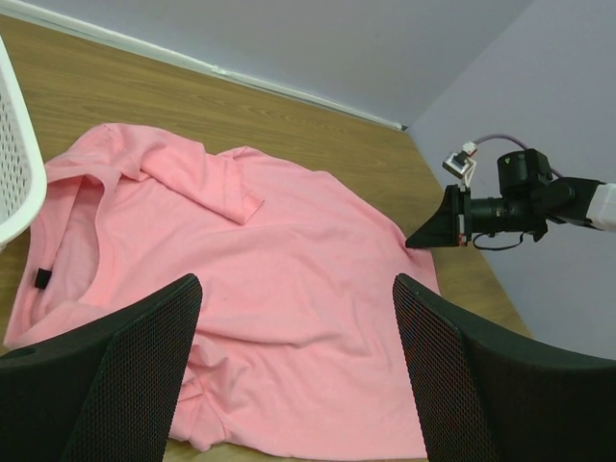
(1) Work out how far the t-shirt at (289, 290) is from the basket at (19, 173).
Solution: About 292 millimetres apart.
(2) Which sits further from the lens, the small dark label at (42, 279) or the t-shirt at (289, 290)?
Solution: That's the t-shirt.
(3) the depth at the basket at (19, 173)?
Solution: 296 millimetres, roughly.
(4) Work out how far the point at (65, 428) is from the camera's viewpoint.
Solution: I'd estimate 69 millimetres.
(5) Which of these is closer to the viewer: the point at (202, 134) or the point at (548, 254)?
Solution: That would be the point at (202, 134).
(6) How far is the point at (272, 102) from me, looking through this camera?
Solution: Close to 695 millimetres.
